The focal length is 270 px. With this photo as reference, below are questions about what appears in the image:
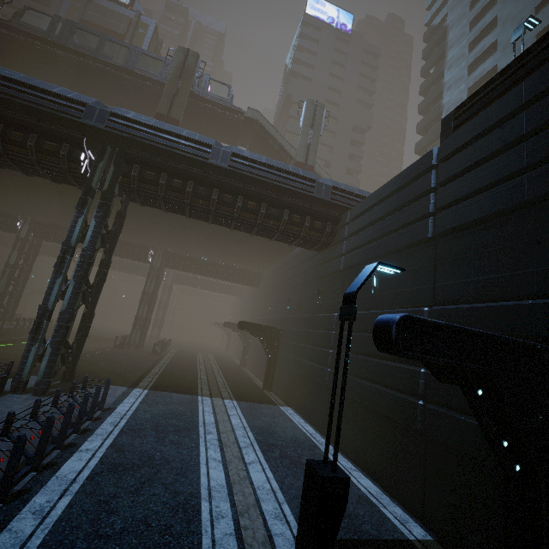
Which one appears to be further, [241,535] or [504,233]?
[504,233]

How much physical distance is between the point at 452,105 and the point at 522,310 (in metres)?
33.4

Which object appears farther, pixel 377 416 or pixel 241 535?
pixel 377 416

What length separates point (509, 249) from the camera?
6887 mm

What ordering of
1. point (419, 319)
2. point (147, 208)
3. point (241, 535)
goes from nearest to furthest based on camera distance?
point (419, 319), point (241, 535), point (147, 208)

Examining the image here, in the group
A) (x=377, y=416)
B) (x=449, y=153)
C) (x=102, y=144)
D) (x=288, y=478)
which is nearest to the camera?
(x=288, y=478)

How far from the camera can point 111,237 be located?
51.5 ft

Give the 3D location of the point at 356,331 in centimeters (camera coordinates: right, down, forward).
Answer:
(374, 260, 1253)

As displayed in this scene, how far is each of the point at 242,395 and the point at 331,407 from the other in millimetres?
15966

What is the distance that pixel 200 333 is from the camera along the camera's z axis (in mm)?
68938

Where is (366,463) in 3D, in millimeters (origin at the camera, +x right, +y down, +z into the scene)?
(3346, 6864, 9961)

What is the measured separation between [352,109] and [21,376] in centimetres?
5834

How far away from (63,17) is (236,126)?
3352 centimetres

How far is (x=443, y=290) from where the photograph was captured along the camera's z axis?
27.9 ft

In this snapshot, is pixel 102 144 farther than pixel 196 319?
No

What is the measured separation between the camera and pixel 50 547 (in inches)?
186

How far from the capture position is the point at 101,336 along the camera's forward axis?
3778 cm

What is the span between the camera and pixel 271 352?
21984 millimetres

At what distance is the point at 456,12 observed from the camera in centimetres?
3266

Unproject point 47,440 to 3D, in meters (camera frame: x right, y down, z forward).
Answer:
(-5.56, 4.07, 6.73)

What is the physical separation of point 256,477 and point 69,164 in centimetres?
1559

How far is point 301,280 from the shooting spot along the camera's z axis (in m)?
20.8

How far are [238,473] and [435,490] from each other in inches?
214
